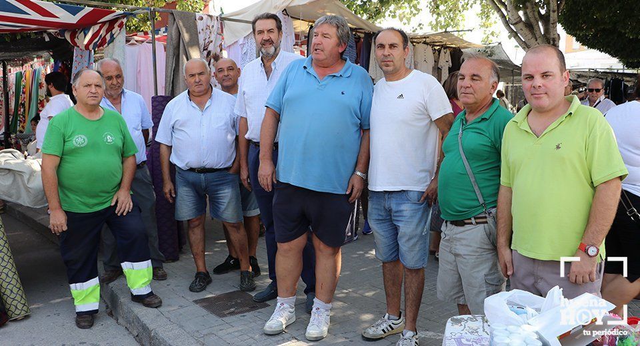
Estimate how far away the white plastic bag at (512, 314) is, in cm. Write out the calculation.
Edges: (483, 305), (543, 303)
Physical size: about 21.4 cm
Size in pixels = sqrt((543 - 483)^2 + (305 - 303)^2) = 60 px
Focal length: about 540 px
Distance from the camera = focal length * physical size / size in pixels = 540 * 21.4 / 60 = 192.6 cm
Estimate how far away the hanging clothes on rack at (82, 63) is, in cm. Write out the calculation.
Edges: (74, 47), (71, 81)
Physical size: about 42.7 cm
Size in pixels = sqrt((74 - 71)^2 + (81 - 47)^2) = 34 px
Distance from the camera = focal length * physical size / size in pixels = 540 * 42.7 / 34 = 678.2 cm
